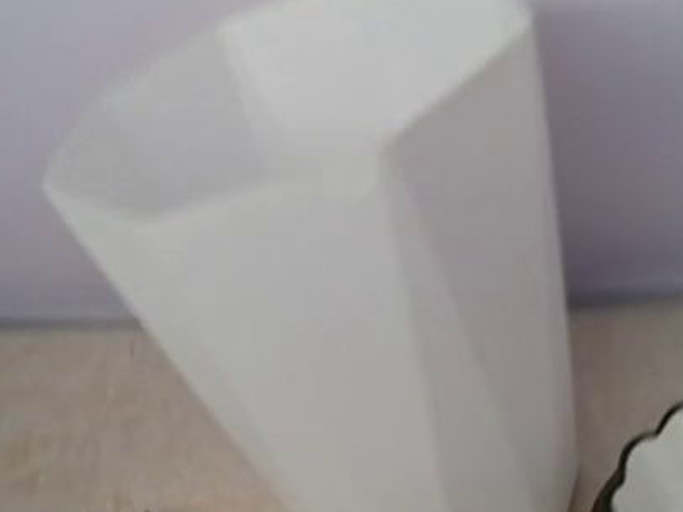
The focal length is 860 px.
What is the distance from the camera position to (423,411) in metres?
0.35

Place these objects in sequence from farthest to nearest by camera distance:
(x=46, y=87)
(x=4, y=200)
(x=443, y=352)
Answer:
(x=4, y=200) > (x=46, y=87) > (x=443, y=352)

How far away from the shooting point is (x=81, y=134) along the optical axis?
0.40m

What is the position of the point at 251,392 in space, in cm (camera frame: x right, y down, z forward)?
(-3.8, 5.8, 35.9)

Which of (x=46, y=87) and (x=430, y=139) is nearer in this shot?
(x=430, y=139)

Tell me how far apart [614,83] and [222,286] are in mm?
344

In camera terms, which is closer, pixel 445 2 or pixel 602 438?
pixel 445 2

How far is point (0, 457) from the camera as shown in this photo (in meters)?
0.71

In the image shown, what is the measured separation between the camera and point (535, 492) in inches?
16.31

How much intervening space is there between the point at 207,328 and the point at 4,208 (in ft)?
1.87

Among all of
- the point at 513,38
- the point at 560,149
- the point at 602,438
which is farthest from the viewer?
the point at 560,149

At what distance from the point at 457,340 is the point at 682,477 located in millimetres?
196

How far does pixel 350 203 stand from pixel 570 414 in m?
0.22

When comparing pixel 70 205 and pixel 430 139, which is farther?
pixel 70 205

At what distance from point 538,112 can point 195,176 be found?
7.81 inches

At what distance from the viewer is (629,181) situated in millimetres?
582

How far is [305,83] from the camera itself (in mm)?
464

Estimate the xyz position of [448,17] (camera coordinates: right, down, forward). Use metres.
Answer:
(0.052, -0.115, 0.408)

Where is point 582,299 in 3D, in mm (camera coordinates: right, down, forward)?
(183, 33, 643)

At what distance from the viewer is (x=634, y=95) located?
54.2 cm

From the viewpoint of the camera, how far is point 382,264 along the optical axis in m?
0.30

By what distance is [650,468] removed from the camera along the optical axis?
43.0 cm

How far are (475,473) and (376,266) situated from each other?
0.440 feet
